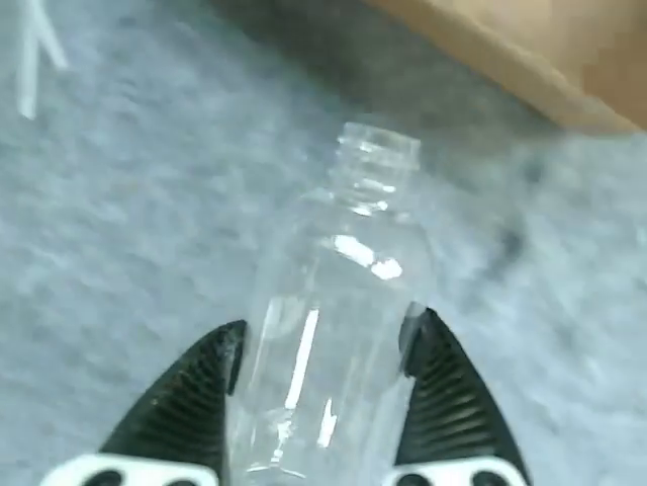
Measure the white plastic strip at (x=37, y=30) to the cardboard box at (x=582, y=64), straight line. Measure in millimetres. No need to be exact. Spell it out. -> one hundred sixty-two millimetres
